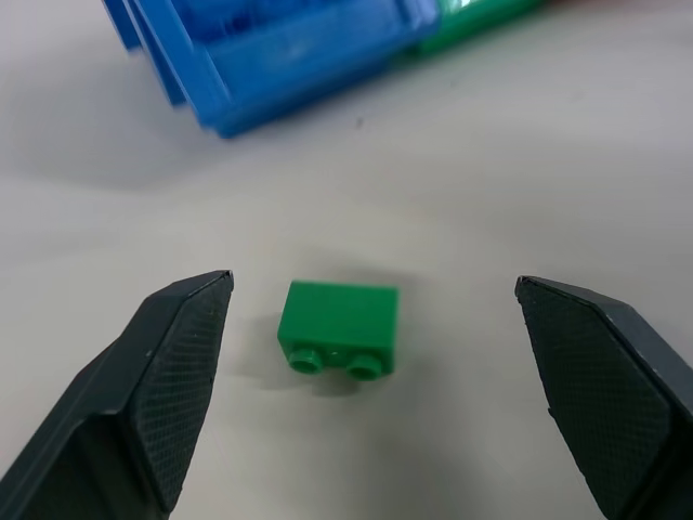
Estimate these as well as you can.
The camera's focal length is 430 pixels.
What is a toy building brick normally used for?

It is clipped together with other bricks to build models and structures.

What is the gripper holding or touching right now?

Nothing; its jaws are open

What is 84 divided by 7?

12

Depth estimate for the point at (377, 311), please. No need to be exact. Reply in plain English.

It's about 11 centimetres away.

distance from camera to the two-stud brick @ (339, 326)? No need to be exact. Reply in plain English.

That's 11 centimetres.

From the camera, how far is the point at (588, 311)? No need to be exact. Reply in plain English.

The point at (588, 311) sits about 7 centimetres away.

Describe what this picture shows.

A small green toy brick lies on a pale surface between two open black gripper fingers, with a blue plastic object and something green blurred behind it.

